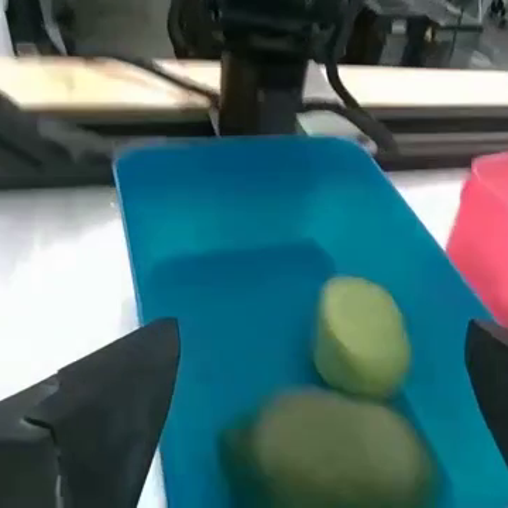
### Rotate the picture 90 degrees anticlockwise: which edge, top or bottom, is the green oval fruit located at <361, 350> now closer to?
top

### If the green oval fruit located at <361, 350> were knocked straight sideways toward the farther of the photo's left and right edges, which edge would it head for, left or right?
left

